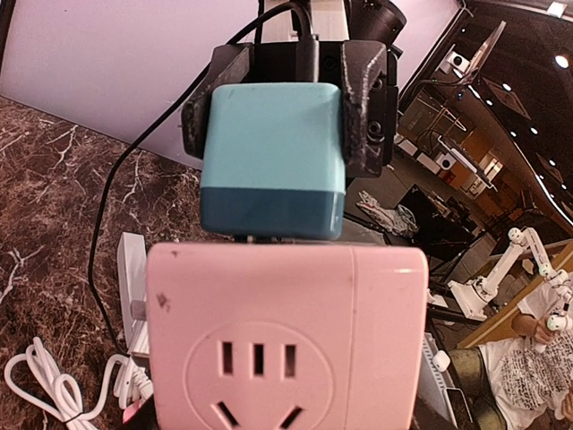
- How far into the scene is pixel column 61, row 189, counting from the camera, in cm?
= 43.0
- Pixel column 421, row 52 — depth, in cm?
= 64.4
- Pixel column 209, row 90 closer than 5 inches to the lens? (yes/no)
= yes
